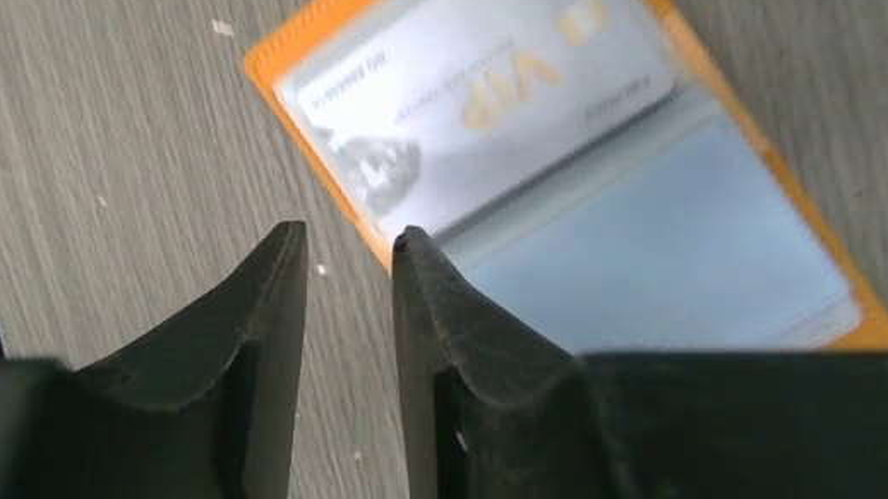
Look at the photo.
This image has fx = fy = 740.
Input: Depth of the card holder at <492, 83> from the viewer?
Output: Around 19.4cm.
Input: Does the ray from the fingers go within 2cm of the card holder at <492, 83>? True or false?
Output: False.
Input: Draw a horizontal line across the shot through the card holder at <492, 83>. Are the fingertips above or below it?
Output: Below.
